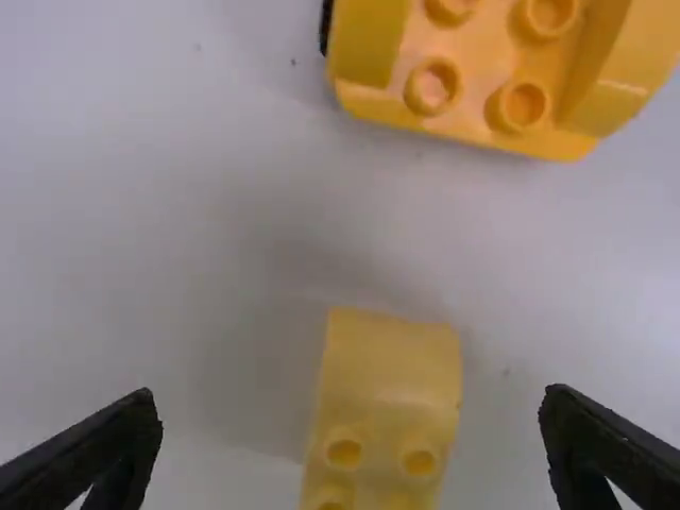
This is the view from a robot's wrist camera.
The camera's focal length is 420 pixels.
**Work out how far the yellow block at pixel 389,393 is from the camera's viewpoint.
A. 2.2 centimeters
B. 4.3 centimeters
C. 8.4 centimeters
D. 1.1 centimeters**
C

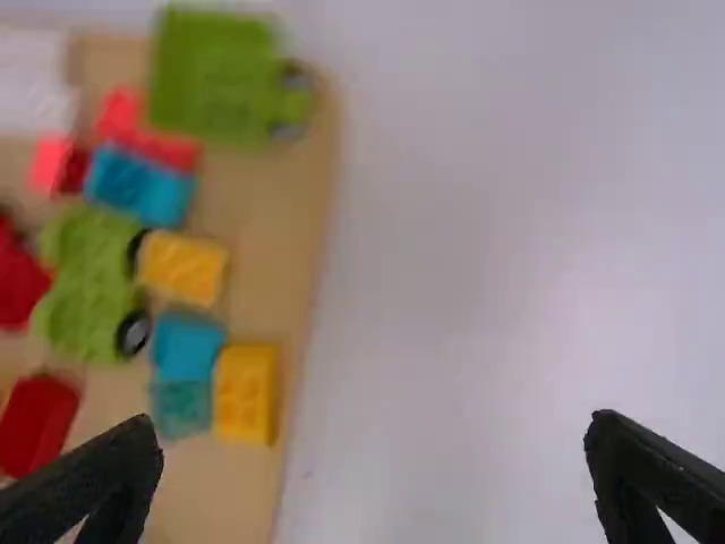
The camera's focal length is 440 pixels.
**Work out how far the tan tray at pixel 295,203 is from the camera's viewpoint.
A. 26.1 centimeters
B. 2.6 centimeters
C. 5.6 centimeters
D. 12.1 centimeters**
A

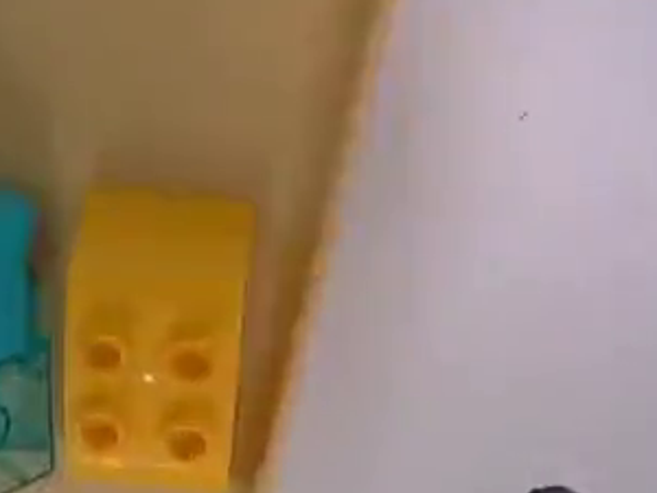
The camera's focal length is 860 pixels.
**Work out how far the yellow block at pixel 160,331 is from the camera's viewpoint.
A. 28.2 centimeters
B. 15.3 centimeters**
B

